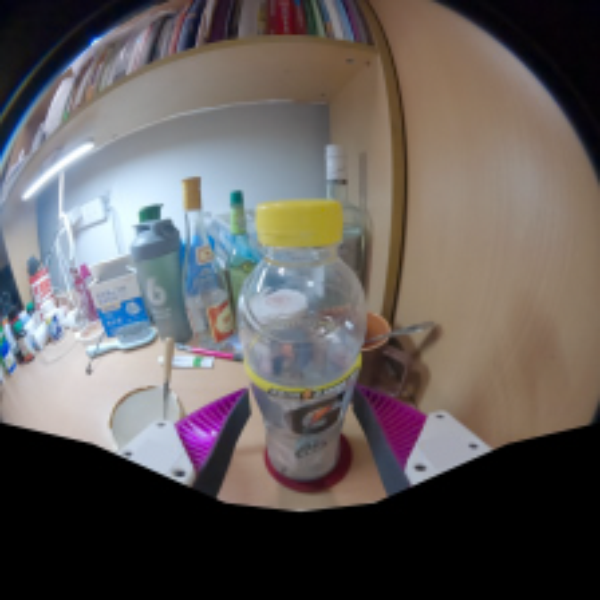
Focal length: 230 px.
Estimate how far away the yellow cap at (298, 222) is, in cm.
9.1
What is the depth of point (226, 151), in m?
0.52
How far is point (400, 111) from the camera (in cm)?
19.5
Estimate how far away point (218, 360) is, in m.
0.36
